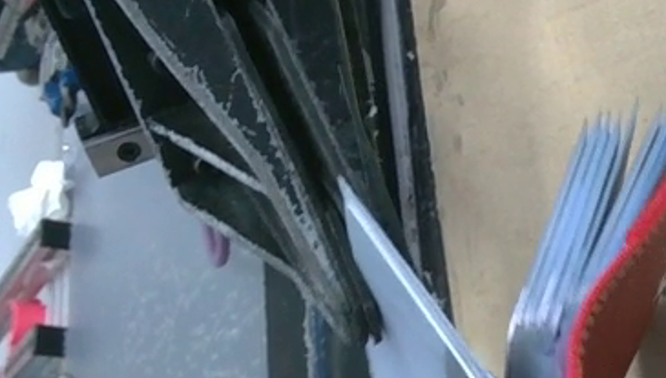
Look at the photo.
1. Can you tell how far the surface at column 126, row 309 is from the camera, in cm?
65.1 centimeters
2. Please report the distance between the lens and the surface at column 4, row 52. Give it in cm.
183.7 centimeters
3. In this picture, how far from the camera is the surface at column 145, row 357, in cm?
59.8 centimeters
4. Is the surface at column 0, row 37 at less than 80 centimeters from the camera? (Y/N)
N
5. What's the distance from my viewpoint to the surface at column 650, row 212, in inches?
5.4 inches
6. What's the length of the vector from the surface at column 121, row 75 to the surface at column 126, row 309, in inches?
18.5 inches
